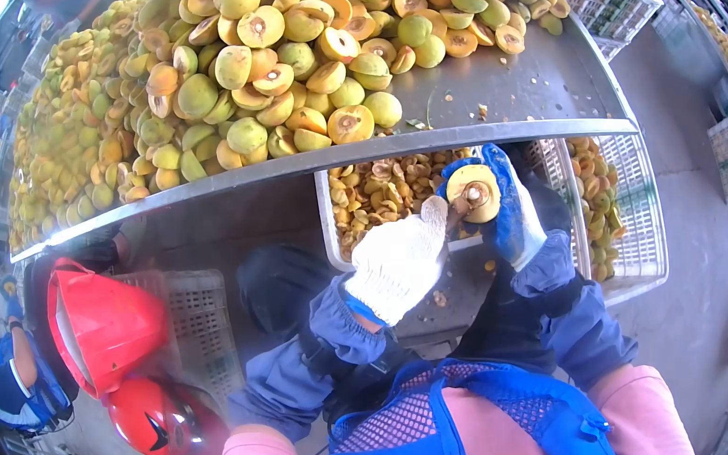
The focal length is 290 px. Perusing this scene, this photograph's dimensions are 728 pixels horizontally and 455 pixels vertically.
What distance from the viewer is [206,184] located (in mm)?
387

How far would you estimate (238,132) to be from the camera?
34.8cm

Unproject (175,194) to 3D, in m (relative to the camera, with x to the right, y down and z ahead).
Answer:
(-0.303, -0.051, 0.387)

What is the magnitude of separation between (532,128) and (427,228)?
243mm

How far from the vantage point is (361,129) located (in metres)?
0.39

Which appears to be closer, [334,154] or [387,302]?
[387,302]

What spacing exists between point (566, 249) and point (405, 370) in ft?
0.87

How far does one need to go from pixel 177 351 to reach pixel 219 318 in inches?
8.89

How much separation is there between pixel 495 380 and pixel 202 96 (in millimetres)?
501

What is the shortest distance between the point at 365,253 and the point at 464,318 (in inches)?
22.86

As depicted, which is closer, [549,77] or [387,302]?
[387,302]

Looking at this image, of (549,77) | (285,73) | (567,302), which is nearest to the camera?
(567,302)

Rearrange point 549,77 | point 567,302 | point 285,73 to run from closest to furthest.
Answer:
1. point 567,302
2. point 285,73
3. point 549,77

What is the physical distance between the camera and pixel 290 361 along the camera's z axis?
27.3 cm

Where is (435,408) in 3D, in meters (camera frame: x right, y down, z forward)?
(0.060, 0.155, 0.205)

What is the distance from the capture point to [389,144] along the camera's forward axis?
1.201 feet

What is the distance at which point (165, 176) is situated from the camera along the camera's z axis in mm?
393

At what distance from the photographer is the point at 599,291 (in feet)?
0.83

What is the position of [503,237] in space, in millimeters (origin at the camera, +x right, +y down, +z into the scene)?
(149, 11, 282)

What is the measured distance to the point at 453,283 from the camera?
74.5 cm

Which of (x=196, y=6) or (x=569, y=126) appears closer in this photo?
(x=196, y=6)

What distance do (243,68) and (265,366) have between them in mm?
355

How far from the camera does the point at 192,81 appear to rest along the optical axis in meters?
0.31
